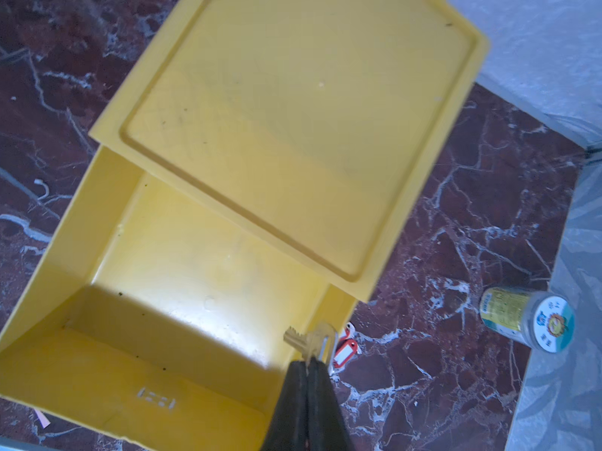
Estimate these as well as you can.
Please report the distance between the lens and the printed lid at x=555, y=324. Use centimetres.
36.3
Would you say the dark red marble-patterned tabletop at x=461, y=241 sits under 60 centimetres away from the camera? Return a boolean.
True
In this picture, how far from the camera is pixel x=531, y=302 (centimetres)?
36.8
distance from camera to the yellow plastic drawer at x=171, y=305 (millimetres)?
216
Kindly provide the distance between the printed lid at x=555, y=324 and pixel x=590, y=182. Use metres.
0.364
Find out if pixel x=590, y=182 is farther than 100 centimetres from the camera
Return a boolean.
False
